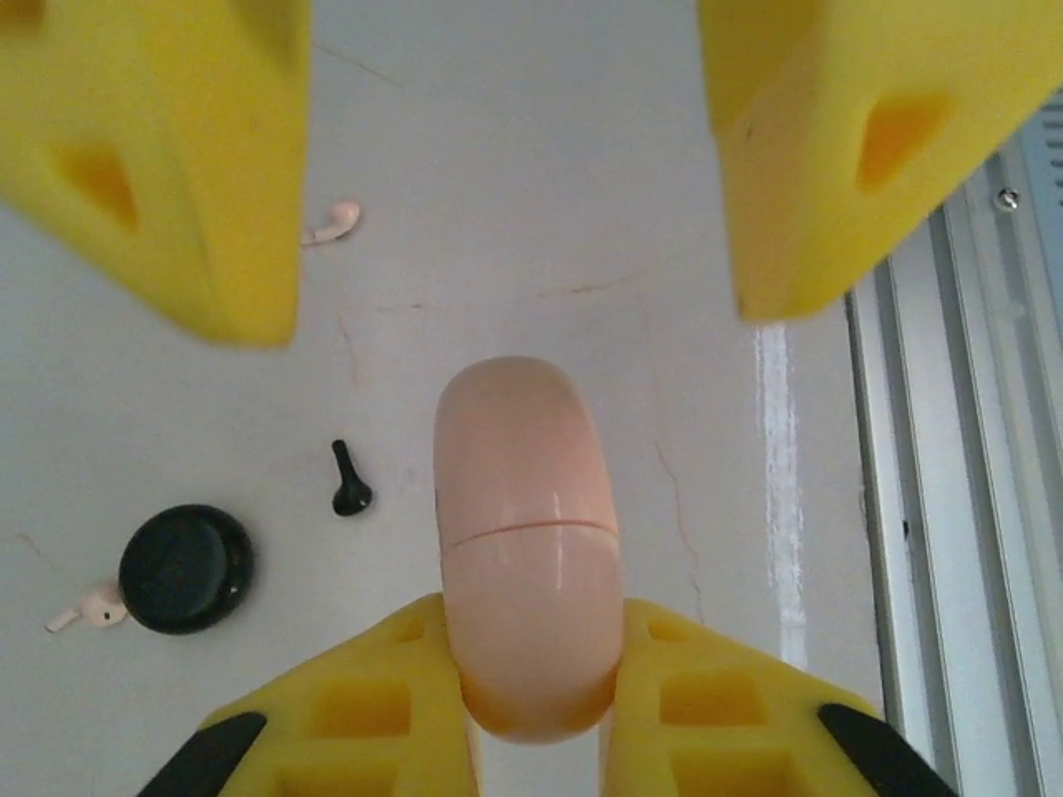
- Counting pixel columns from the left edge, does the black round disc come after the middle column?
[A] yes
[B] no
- B
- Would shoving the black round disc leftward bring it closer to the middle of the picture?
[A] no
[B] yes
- A
